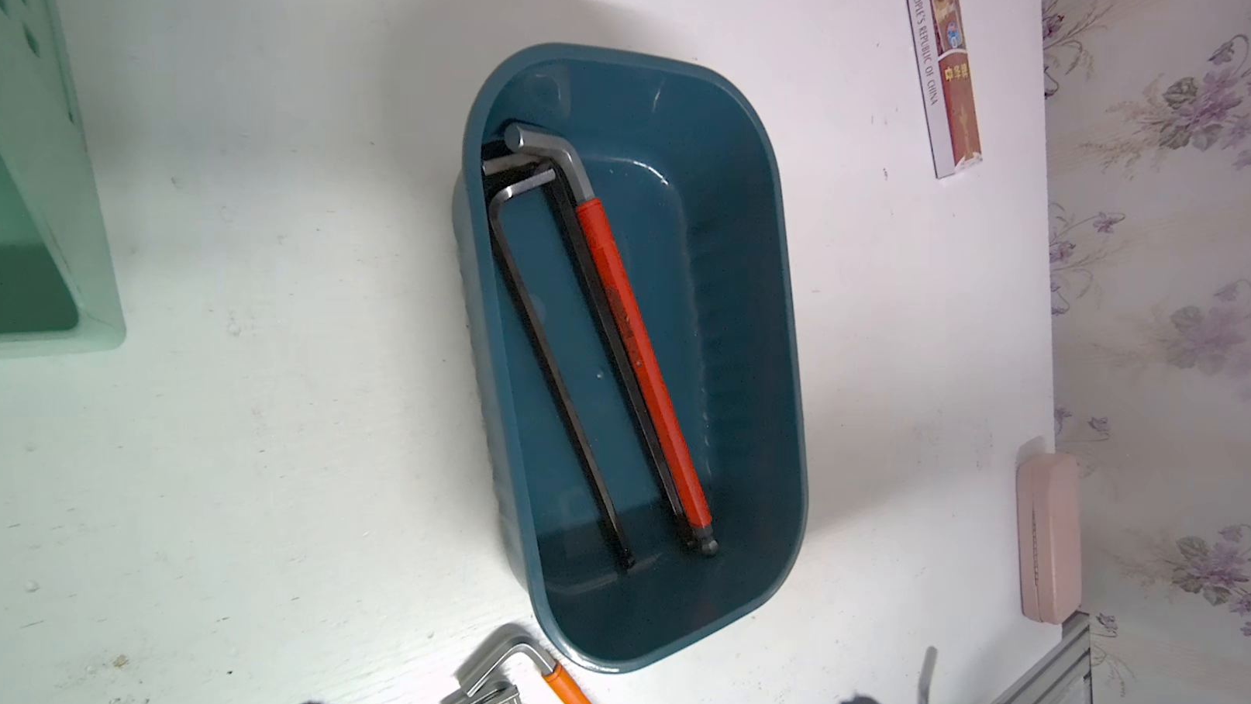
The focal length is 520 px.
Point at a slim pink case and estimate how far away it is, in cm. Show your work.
Pixel: (1051, 534)
Edges: (1046, 451), (1052, 623)
Size in the image = √((1052 - 1046)² + (623 - 451)²) = 172 px
Physical size ≈ 17.0 cm
Depth = focal length × physical size / size in the image = 520 × 17.0 / 172 = 51.4 cm
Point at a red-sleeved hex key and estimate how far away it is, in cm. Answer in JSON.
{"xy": [639, 373], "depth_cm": 28.9}
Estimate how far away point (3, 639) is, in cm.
18.2
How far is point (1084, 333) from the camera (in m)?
0.609
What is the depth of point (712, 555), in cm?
30.8
